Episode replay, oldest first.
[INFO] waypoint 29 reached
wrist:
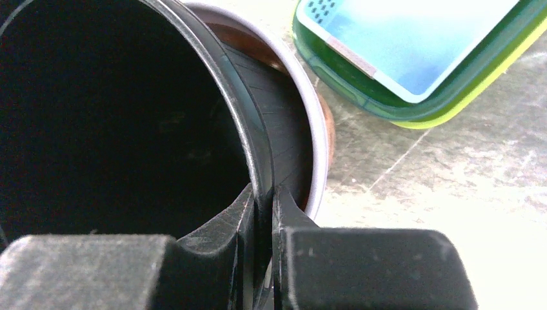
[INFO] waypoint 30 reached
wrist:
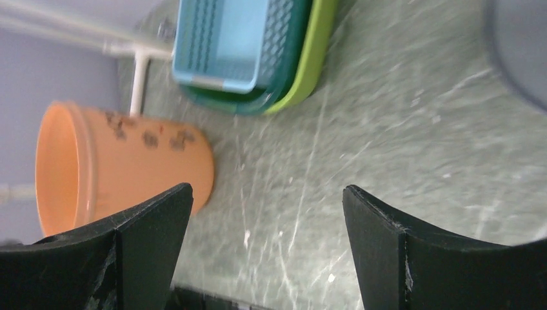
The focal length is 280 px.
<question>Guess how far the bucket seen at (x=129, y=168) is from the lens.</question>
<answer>42.5 centimetres</answer>
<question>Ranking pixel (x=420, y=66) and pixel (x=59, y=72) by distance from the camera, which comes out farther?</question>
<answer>pixel (x=59, y=72)</answer>
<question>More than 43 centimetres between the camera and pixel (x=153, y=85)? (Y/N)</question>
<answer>Y</answer>
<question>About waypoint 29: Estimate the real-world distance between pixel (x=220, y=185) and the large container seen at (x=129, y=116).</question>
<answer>11.4 centimetres</answer>
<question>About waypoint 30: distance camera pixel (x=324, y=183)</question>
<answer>42.4 centimetres</answer>
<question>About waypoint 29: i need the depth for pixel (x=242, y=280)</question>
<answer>7.9 centimetres</answer>
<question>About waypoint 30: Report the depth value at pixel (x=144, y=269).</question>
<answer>9.8 centimetres</answer>
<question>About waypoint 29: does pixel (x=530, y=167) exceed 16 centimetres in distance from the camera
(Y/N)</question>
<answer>Y</answer>
